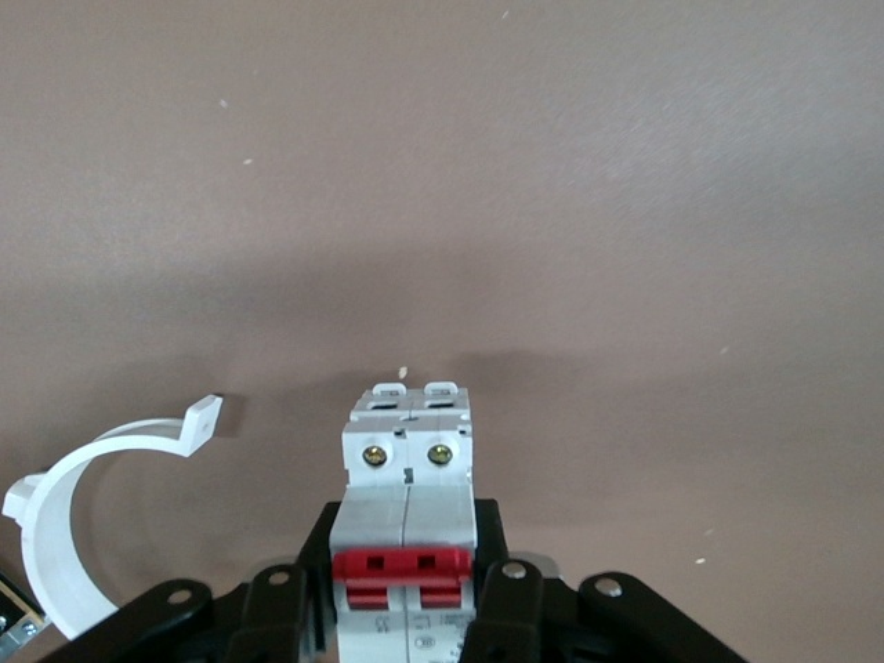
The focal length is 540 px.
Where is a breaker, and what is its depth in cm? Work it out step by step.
Position in the image: (404, 532)
Opposite edges: (334, 522), (475, 522)
Size in the image = 475 − 334 = 141 px
Physical size ≈ 3.6 cm
Distance = focal length × physical size ÷ size in the image = 540 × 3.6 ÷ 141 = 13.8 cm
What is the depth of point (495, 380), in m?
0.23
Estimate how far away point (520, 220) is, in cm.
21.4
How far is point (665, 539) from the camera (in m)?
0.24
